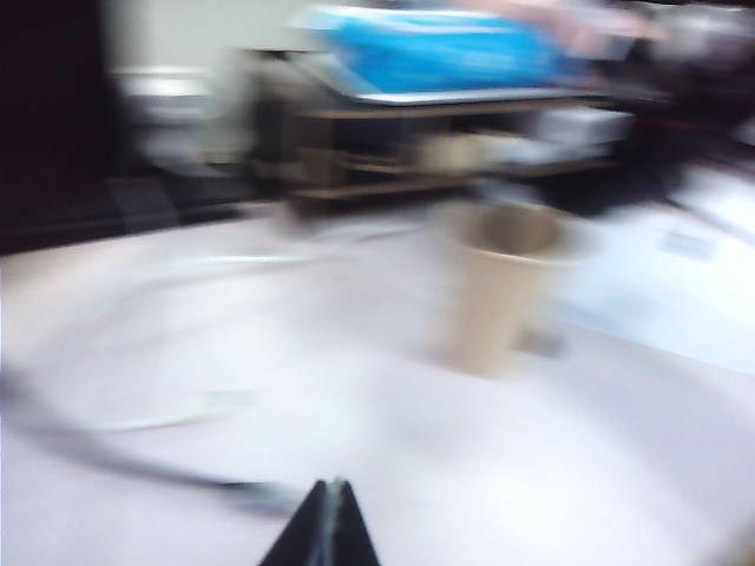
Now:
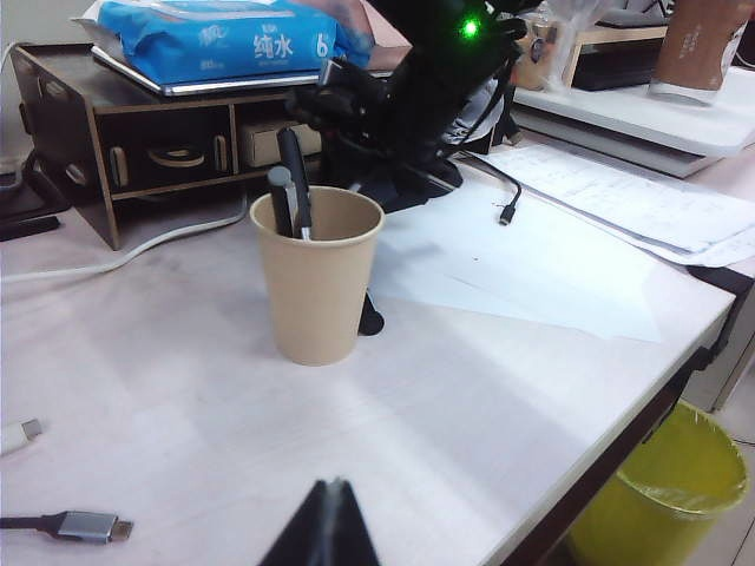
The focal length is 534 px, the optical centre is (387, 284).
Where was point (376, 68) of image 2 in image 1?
[583, 84]
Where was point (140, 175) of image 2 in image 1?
[340, 176]
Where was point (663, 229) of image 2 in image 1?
out of view
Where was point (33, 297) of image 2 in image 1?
[240, 277]
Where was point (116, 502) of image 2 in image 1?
[297, 483]
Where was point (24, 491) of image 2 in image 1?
[220, 454]
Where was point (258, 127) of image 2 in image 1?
[454, 138]
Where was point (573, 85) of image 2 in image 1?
out of view
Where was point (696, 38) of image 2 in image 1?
out of view
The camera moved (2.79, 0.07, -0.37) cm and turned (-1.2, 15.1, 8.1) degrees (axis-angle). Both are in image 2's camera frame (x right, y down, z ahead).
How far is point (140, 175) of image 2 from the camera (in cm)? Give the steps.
Same point in image 1: (340, 176)
Lens distortion: small
Without the rotation = (340, 176) rotated by (1.2, -15.1, -8.1) degrees = (174, 176)
Disparity in x = 174 - 140 = 34 px
Pixels from centre = 174 - 387 = -213 px
Depth = (focal length × move right - pixels from centre × move ahead) / disparity = (534 × 2.79 - (-213) × (-0.37)) / 34 = (1489.86 - 78.81) / 34 = 1411.05 / 34 = 41.5 cm
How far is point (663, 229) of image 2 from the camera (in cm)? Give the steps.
Same point in image 1: out of view, so can't triangulate
Depth ≈ 54.8 cm
